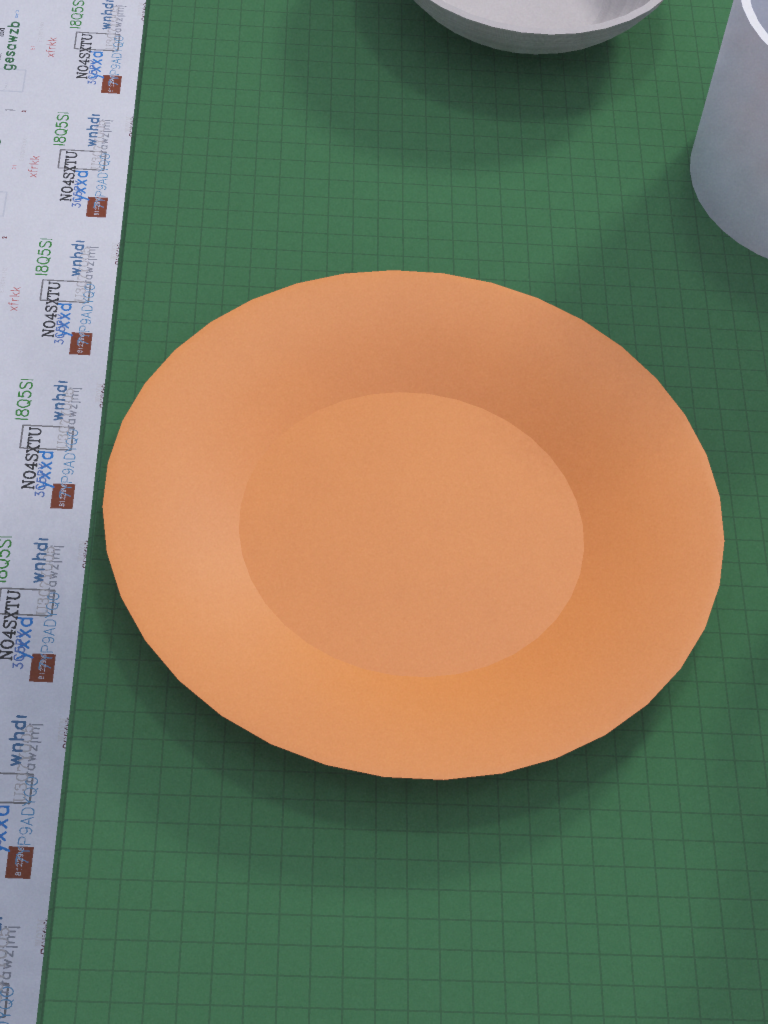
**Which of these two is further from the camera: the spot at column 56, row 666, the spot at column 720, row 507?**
spot at column 56, row 666

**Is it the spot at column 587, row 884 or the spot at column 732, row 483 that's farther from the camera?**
spot at column 732, row 483

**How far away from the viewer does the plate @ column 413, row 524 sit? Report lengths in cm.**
60

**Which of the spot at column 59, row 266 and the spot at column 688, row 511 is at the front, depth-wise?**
spot at column 688, row 511

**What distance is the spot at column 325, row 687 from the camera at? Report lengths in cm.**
56

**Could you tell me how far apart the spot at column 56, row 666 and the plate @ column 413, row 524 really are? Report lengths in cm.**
96

